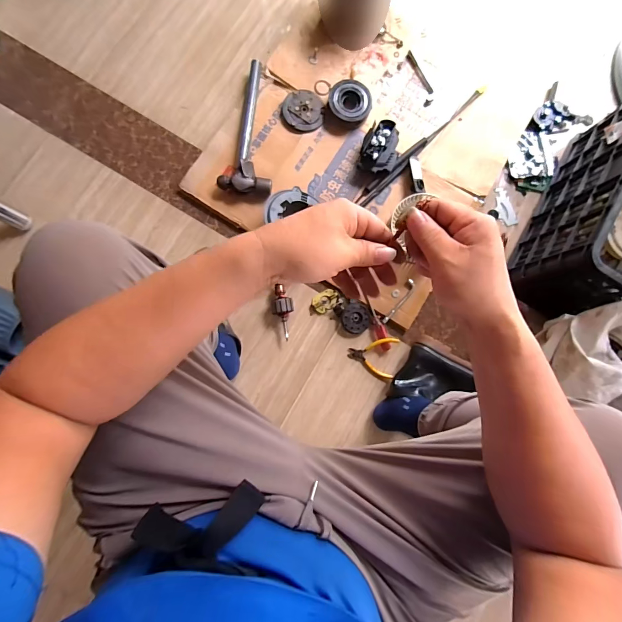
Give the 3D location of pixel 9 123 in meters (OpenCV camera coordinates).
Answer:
(-0.710, -0.445, 0.830)

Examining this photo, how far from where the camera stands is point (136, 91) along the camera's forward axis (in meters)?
0.87

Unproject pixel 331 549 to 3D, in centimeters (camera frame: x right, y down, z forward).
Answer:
(2.2, 24.9, 36.9)

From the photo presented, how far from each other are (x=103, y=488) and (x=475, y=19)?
1.29 meters

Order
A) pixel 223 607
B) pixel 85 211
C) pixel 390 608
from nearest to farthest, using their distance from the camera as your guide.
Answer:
pixel 223 607 < pixel 390 608 < pixel 85 211

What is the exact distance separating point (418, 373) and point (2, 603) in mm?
704

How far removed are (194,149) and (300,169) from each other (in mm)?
263

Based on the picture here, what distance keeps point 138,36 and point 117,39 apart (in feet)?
0.17

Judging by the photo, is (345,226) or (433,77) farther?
(433,77)

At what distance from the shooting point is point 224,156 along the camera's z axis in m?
0.82

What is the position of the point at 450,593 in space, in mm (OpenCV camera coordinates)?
(157, 314, 388)

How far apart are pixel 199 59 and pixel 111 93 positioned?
0.775ft

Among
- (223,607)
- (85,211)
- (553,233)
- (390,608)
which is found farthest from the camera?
(85,211)

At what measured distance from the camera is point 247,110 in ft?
2.69

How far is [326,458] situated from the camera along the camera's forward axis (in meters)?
0.43

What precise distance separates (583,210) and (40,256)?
0.88 meters

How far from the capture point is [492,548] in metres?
0.37

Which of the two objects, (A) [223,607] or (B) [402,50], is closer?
(A) [223,607]

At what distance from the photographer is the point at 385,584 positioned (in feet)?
1.33

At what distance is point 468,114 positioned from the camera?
842 millimetres

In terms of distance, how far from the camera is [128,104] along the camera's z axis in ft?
2.82

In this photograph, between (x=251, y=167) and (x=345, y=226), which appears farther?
(x=251, y=167)

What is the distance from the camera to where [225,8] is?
866 millimetres
